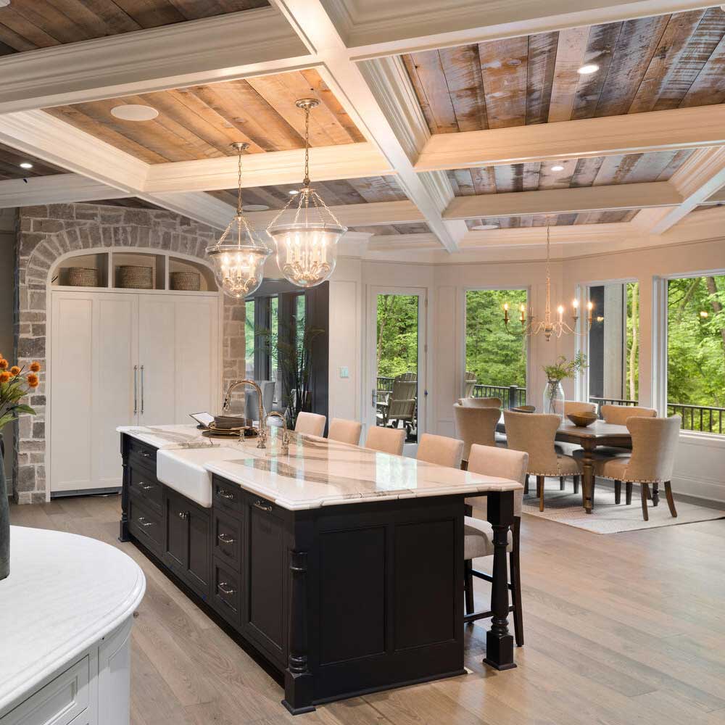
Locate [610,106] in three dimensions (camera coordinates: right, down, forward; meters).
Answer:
(1.38, -1.43, 3.83)

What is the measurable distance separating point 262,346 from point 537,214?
14.0ft

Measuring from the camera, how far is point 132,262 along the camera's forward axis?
23.3 feet

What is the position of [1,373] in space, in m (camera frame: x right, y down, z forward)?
(-0.91, 0.03, 1.73)

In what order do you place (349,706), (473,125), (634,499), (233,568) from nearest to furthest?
1. (349,706)
2. (233,568)
3. (473,125)
4. (634,499)

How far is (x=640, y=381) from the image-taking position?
24.7 feet

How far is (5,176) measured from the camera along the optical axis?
5602mm

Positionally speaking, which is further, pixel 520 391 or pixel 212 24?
pixel 520 391

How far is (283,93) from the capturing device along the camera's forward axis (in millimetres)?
3674

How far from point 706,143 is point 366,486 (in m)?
2.78

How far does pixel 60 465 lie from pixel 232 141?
12.4 feet

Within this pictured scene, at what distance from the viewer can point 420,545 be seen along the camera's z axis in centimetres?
297

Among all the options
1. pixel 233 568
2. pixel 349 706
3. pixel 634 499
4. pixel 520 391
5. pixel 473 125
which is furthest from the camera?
pixel 520 391

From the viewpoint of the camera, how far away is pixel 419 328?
887 centimetres

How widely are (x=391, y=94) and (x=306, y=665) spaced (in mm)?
2668

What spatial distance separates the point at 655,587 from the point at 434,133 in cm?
313

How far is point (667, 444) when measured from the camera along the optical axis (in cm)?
587

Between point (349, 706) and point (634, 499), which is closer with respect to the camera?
point (349, 706)

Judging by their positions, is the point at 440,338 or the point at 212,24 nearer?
the point at 212,24

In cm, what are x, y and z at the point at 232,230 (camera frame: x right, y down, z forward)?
(-132, -134, 698)

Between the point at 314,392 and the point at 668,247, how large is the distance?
13.7ft

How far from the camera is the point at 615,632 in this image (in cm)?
350

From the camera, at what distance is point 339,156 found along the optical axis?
468 centimetres
